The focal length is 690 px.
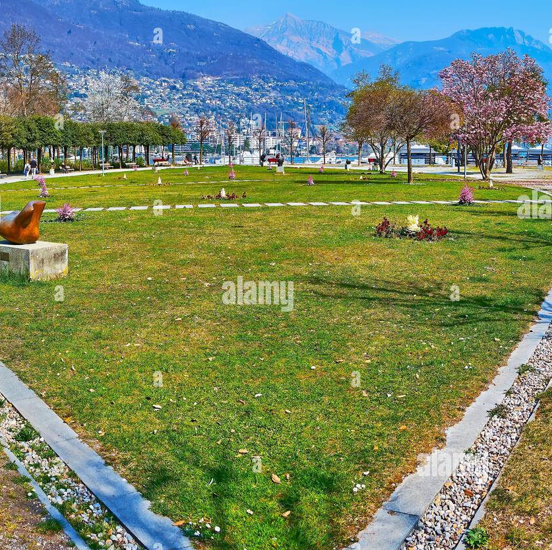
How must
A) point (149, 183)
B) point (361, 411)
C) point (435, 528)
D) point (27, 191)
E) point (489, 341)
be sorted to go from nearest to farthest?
point (435, 528)
point (361, 411)
point (489, 341)
point (27, 191)
point (149, 183)

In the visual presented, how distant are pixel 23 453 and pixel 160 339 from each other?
396 cm

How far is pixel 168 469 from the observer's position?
622 cm

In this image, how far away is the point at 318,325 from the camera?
11.3 meters

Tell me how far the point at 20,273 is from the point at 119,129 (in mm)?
62409

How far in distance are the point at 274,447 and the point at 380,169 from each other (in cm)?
5353

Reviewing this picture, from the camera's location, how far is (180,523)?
17.6 feet

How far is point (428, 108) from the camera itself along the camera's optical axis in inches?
1773

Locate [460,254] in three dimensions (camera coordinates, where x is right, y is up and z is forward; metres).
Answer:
(4.84, 0.52, 18.21)

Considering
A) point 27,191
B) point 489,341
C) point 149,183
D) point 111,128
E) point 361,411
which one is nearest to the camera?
point 361,411

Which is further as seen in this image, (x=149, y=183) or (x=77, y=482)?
(x=149, y=183)

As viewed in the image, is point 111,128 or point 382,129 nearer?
point 382,129

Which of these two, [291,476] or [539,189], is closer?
[291,476]

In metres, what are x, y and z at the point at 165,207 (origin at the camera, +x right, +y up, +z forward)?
(-4.68, 2.84, 29.26)

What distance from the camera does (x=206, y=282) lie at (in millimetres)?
14593

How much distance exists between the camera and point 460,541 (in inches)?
207

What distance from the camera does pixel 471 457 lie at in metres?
6.70

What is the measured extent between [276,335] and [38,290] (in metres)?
5.55

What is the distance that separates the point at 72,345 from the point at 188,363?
196 centimetres

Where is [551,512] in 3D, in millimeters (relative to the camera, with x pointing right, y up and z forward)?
(2235, -1920, 5495)

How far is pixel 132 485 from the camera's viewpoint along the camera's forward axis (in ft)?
19.4

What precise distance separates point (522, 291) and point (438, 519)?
31.0 feet

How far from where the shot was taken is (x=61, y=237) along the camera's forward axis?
68.6ft
